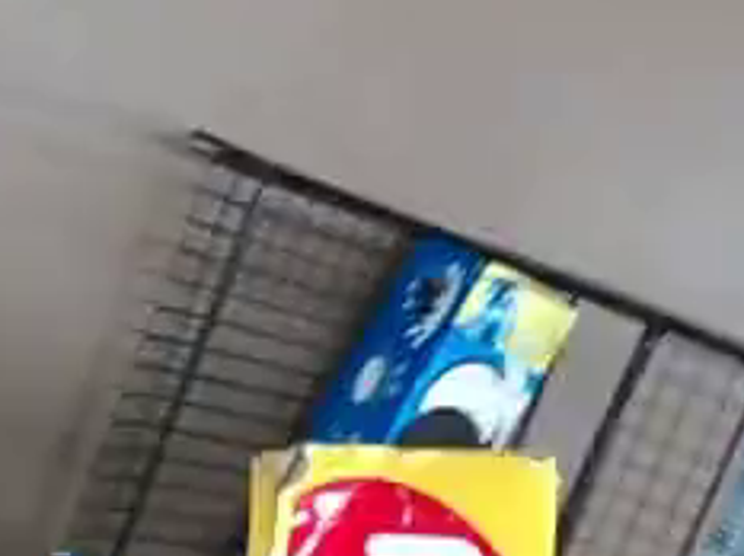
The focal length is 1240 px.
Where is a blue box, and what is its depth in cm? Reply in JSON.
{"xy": [455, 349], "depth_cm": 52.6}
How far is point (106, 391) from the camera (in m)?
0.510
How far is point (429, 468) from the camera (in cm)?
13.4
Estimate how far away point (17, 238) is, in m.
0.466
